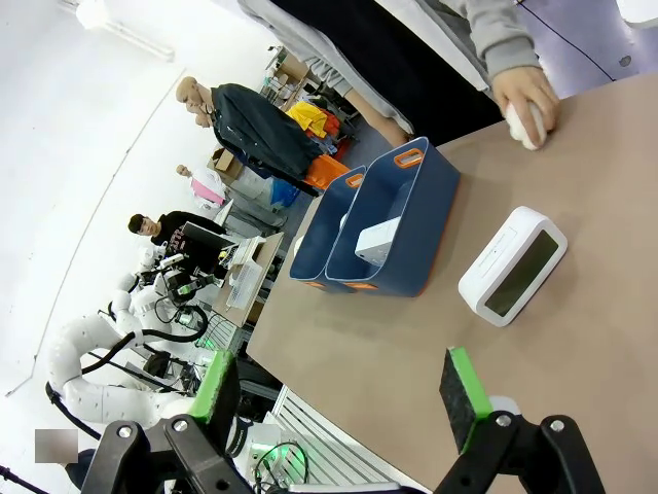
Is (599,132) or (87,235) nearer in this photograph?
(599,132)

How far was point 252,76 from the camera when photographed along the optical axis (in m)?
4.808

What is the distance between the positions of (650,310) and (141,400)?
1.074 metres

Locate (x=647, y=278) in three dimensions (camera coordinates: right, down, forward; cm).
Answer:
(31.5, 2.4, 27.6)

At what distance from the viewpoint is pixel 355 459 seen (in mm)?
724

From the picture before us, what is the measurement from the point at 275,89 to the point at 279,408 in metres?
4.067

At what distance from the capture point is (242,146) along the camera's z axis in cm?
227.1

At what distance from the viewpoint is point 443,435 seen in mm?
416

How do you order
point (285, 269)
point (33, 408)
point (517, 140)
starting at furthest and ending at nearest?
point (33, 408) > point (285, 269) > point (517, 140)

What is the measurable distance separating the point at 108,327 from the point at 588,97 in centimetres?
127.4

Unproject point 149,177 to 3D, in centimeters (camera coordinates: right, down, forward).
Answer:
(-240.2, -101.7, 453.0)

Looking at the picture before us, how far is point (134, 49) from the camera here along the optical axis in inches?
169.85

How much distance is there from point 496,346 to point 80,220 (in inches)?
192.37

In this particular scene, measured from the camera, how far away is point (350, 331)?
2.389ft

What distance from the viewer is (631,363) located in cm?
25.7

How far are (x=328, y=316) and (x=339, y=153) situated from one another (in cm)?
390.4

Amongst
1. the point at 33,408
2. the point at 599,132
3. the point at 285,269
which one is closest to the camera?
the point at 599,132

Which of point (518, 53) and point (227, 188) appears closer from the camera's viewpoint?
point (518, 53)

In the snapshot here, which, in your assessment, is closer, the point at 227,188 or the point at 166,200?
the point at 166,200

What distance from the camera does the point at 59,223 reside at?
3.793 metres

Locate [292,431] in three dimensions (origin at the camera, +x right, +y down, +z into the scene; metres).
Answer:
(-0.109, 0.518, 1.007)

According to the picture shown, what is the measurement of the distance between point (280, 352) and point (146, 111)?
4.774 metres

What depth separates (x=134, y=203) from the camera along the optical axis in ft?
14.427
